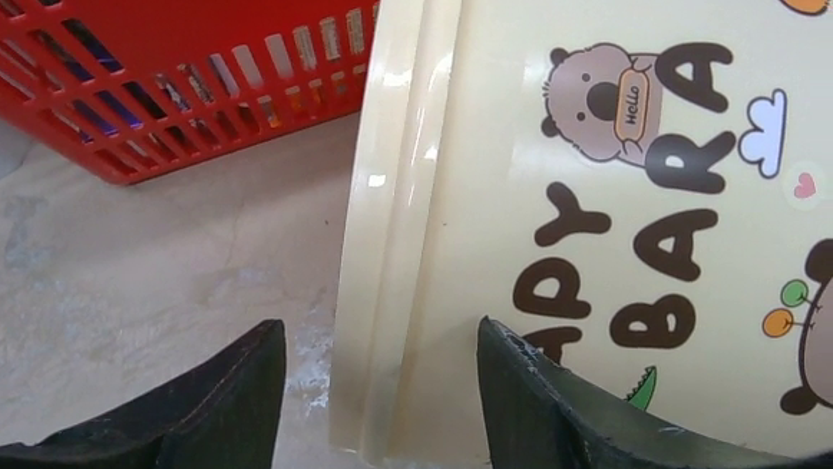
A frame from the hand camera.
The red basket near x=168, y=49 sits 20.4 centimetres from the gripper's fingertips.
From the fingertips, the distance to the large container near x=595, y=158 comes to 7.0 centimetres.
